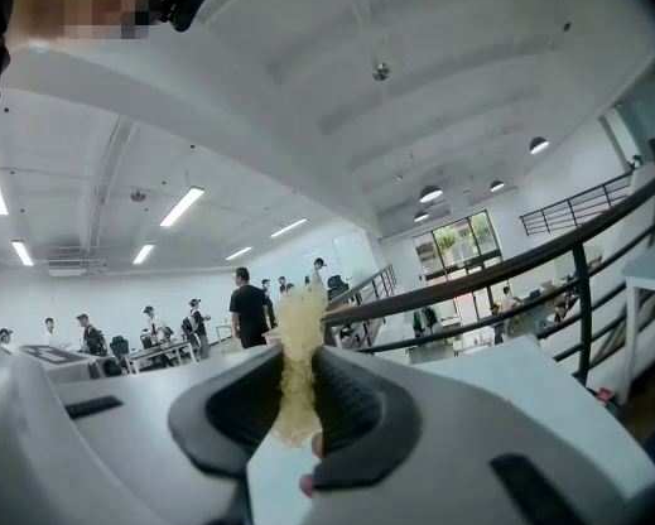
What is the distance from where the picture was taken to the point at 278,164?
4.582 ft

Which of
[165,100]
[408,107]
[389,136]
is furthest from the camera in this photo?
[389,136]

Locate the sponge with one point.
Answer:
(297,343)

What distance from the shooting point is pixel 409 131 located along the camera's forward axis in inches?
129.08

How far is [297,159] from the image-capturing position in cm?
163.8

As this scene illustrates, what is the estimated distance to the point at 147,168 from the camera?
6.389ft

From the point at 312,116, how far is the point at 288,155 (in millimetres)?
1690

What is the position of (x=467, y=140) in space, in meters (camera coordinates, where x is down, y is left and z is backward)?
(-2.914, -3.548, -3.689)

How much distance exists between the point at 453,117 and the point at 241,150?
14.224 feet

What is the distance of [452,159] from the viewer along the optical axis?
441.1cm

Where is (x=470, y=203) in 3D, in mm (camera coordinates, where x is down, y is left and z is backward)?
(-1790, -4581, -5251)

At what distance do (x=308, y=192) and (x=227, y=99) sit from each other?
1.230 m

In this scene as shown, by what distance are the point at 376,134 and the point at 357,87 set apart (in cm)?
116.9

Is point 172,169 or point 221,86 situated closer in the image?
point 221,86

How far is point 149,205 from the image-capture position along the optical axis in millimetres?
2647

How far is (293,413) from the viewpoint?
9.2cm

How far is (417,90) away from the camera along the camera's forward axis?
2.317 meters
